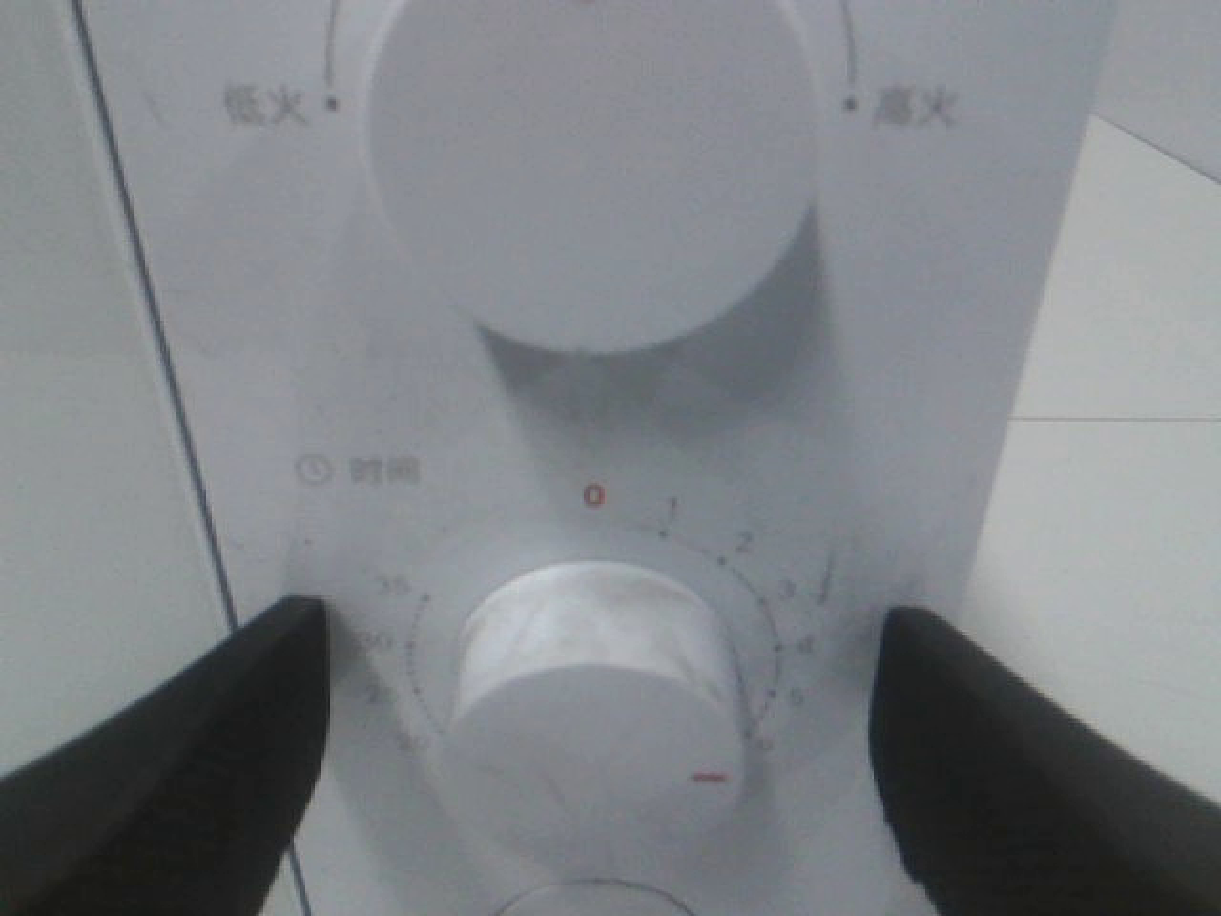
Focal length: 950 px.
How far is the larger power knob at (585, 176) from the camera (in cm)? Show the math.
Actual span ≈ 3.5 cm
Endpoints: (372, 176), (809, 176)
Span in pixels = 809 - 372 = 437 px
Distance from the camera = focal length * actual span / span in pixels = 950 * 3.5 / 437 = 7.6 cm
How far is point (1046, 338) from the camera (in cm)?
45.6
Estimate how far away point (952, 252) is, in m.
0.097
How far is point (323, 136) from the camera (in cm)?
9.1
